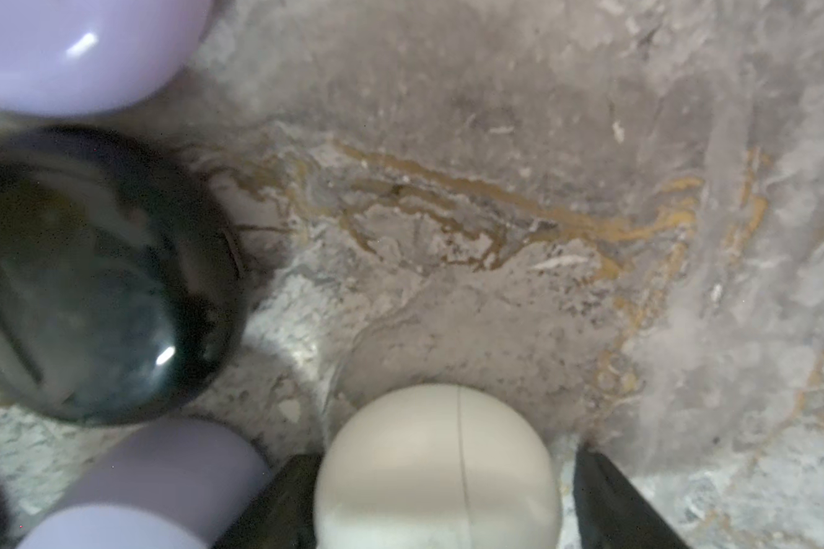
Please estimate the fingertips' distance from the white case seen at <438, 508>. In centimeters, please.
~2.4 centimeters
